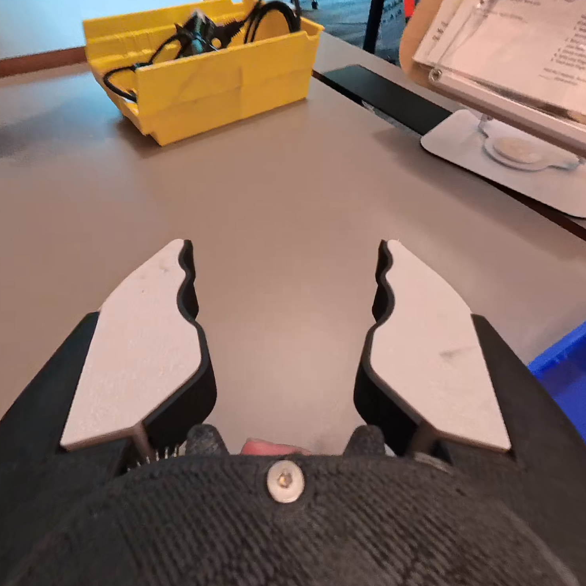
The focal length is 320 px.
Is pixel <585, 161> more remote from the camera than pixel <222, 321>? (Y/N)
Y.

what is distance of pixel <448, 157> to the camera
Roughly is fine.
17 inches.

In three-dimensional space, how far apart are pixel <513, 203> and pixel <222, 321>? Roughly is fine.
15 inches.

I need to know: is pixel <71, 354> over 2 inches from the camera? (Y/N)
Y.

